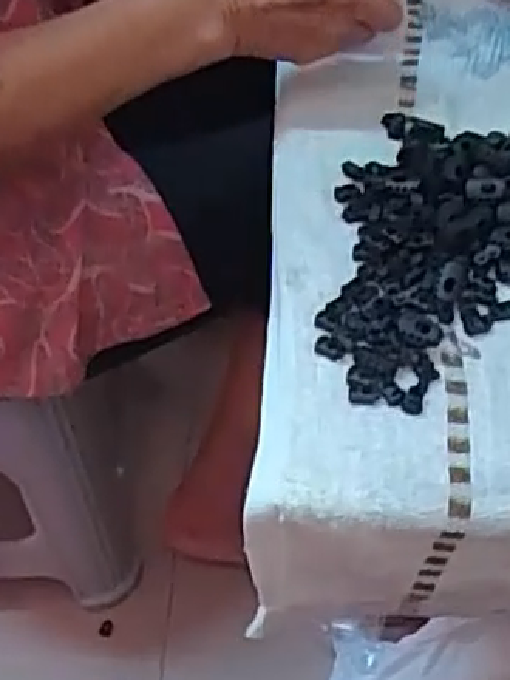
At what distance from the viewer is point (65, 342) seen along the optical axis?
2.101 ft

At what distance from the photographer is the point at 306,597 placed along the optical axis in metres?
0.51

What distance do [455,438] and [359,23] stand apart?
0.26m

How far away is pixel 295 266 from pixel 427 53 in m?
0.22

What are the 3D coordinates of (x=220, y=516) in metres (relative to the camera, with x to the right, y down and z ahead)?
(-0.032, 0.165, 0.893)

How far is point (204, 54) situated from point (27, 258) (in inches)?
6.70

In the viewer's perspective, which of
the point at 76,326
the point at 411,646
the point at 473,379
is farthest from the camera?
the point at 411,646

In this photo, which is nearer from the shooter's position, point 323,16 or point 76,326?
point 323,16

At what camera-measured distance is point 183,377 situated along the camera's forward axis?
41.02 inches

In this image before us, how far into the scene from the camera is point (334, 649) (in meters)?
0.86

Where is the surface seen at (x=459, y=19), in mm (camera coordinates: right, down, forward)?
(142, -220, 672)

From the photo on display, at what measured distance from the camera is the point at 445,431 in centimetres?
46.2

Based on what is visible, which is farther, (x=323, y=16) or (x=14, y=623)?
(x=14, y=623)

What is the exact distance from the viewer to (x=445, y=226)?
534 millimetres

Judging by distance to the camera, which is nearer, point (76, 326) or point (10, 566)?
point (76, 326)

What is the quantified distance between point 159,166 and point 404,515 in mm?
367

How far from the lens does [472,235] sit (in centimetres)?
53.0

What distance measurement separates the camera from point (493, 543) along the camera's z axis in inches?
17.65

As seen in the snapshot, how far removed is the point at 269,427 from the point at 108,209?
0.24 m

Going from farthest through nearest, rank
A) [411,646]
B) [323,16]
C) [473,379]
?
1. [411,646]
2. [323,16]
3. [473,379]

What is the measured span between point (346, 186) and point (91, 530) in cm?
42.3

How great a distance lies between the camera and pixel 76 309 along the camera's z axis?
2.071 ft

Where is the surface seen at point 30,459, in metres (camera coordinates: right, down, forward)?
(-0.174, 0.094, 0.757)
